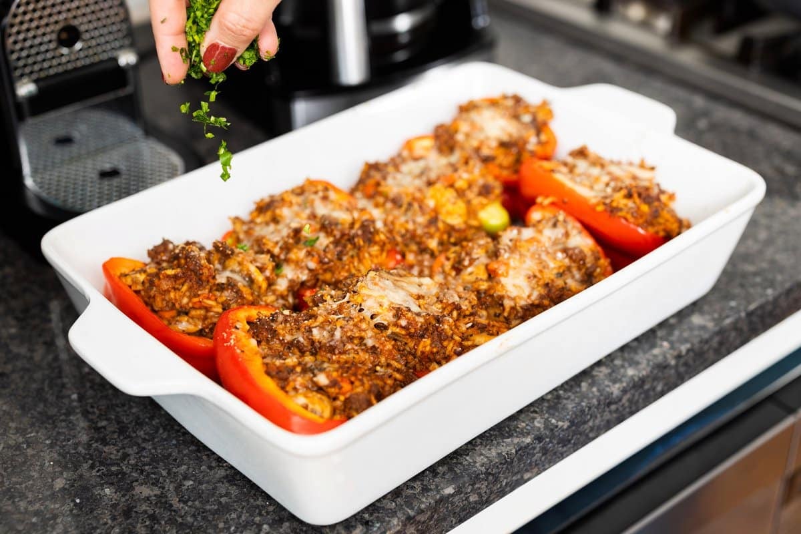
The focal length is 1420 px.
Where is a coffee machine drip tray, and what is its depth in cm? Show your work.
Position in the image: (89, 159)
Edges: (24, 163), (179, 157)
Size in pixels = √((179 - 24)² + (163 - 157)²) = 155 px
Physical size ≈ 9.1 cm
Distance from the camera = focal length · physical size / size in pixels = 1420 · 9.1 / 155 = 83.4 cm
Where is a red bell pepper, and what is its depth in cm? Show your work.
Position in the image: (585, 209)
Edges: (520, 169), (653, 249)
Size in pixels = √((653 - 520)² + (249 - 169)²) = 155 px
Physical size ≈ 8.2 cm
Distance from the camera = focal length · physical size / size in pixels = 1420 · 8.2 / 155 = 75.1 cm
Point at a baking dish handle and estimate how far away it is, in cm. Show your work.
Position in the image: (131, 353)
Edges: (76, 321), (197, 392)
Size in pixels = √((197 - 76)² + (392 - 321)²) = 140 px
Physical size ≈ 6.1 cm
Distance from the camera = focal length · physical size / size in pixels = 1420 · 6.1 / 140 = 61.9 cm
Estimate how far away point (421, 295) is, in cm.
68.4
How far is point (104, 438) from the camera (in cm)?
69.3
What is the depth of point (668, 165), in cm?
77.9
